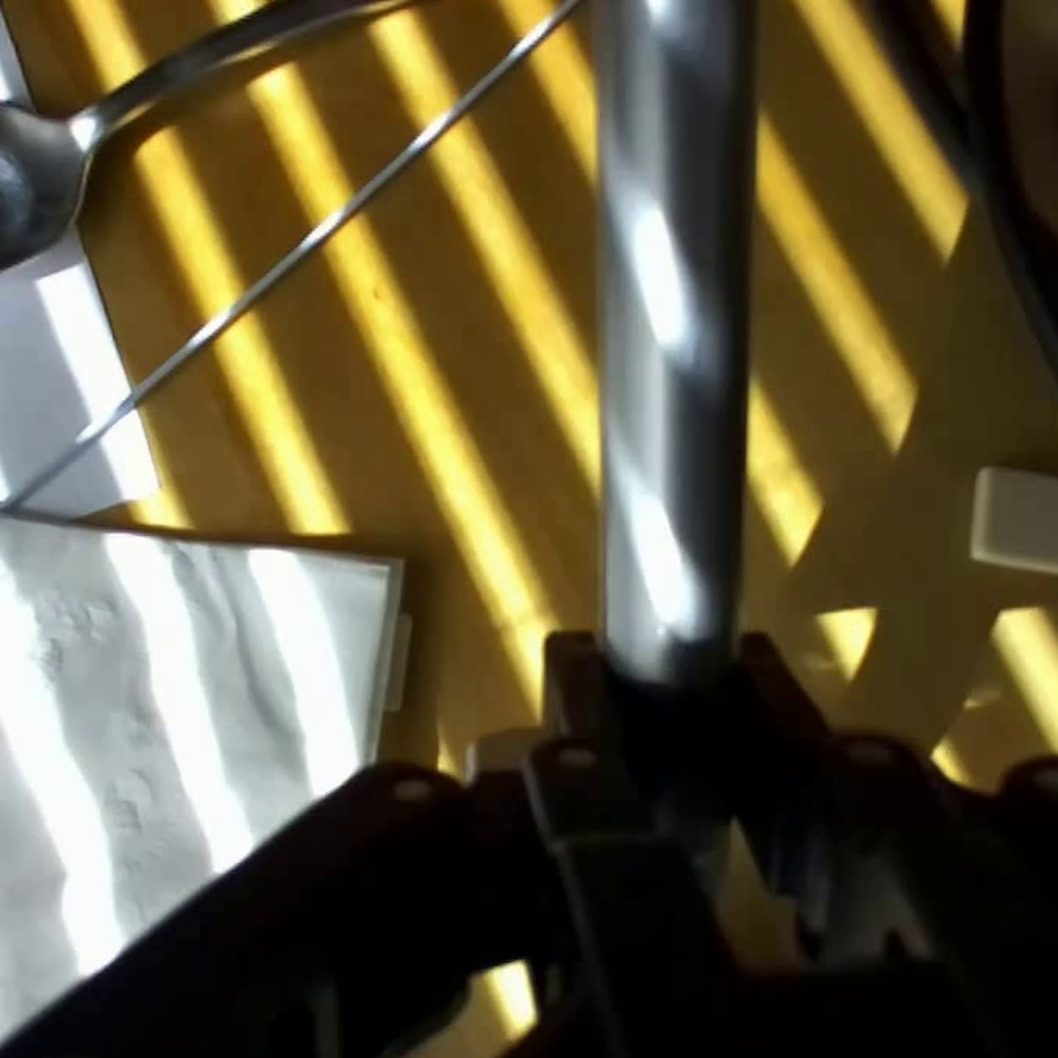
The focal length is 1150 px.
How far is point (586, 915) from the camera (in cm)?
9.4
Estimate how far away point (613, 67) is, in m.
0.123
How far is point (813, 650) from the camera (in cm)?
21.6
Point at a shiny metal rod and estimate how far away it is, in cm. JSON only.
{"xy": [675, 44], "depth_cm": 11.8}
